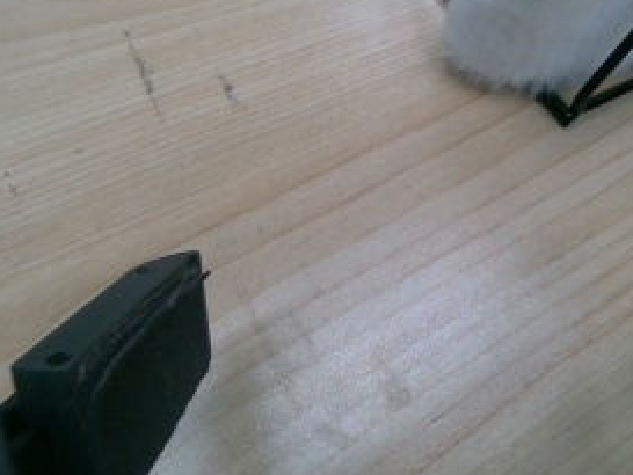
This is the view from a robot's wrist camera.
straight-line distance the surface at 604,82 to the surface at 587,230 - 5.3 centimeters
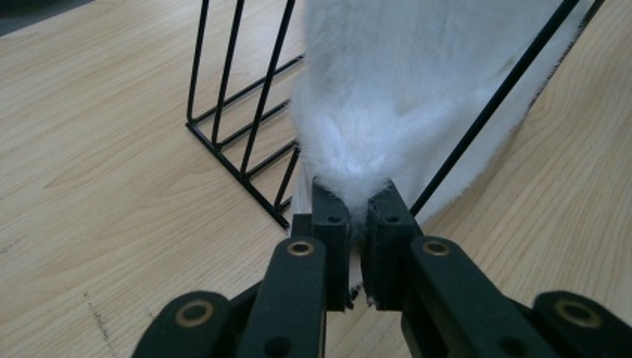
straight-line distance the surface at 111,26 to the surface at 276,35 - 15.2 centimeters
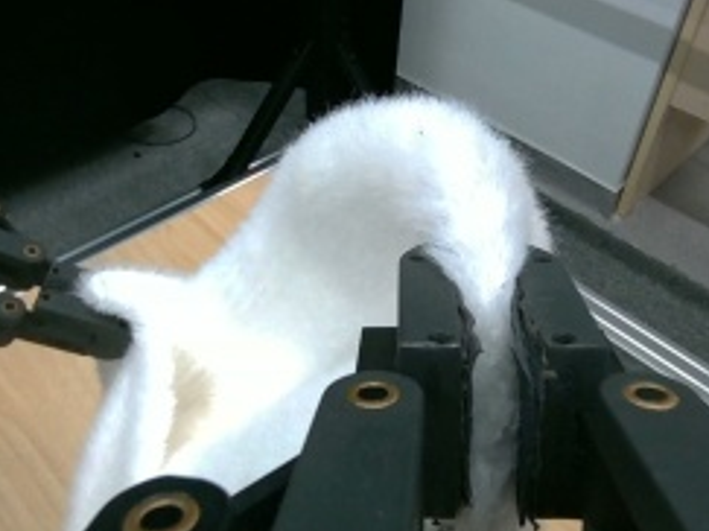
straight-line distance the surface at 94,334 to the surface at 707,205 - 163.9 centimeters
